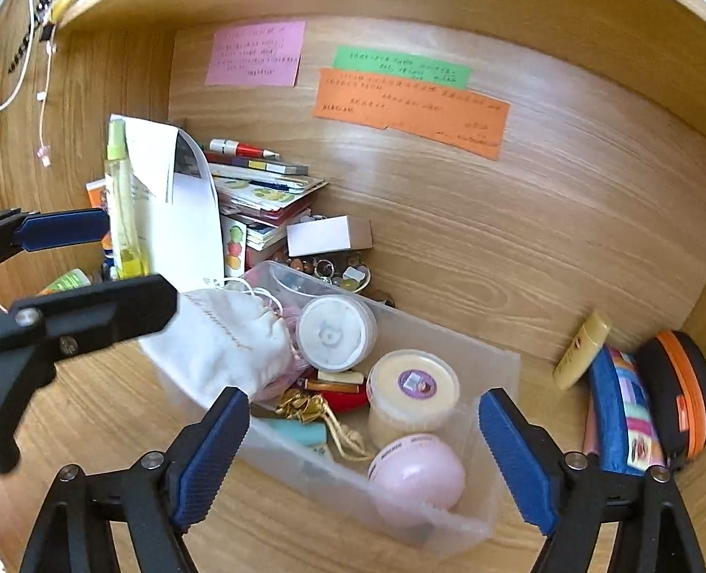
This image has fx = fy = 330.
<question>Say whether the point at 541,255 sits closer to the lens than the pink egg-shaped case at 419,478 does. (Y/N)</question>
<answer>N</answer>
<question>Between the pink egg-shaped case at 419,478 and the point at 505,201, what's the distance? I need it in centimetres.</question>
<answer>about 27.9 cm</answer>
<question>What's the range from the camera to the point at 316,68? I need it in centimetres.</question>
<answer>about 31.7 cm</answer>
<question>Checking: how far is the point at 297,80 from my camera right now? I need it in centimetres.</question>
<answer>about 33.1 cm</answer>
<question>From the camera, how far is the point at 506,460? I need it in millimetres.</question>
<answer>about 78 mm</answer>
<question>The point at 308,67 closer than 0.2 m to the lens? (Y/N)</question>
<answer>N</answer>
